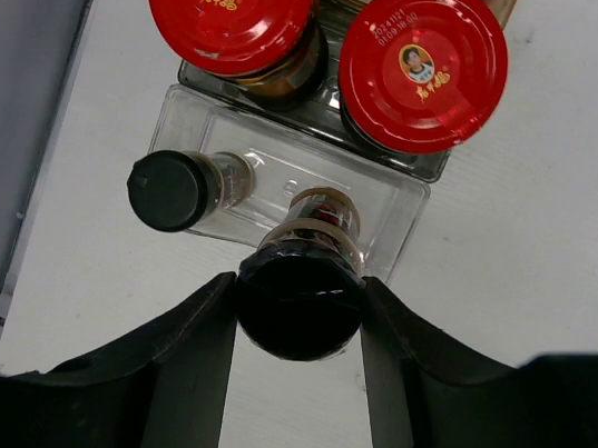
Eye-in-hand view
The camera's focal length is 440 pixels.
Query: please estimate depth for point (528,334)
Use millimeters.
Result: 311
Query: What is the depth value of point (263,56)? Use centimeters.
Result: 17.2
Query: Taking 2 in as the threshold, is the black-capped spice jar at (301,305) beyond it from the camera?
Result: Yes.
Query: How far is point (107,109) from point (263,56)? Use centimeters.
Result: 19.7
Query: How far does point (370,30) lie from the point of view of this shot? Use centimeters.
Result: 16.6
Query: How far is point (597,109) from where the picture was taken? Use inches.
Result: 11.3
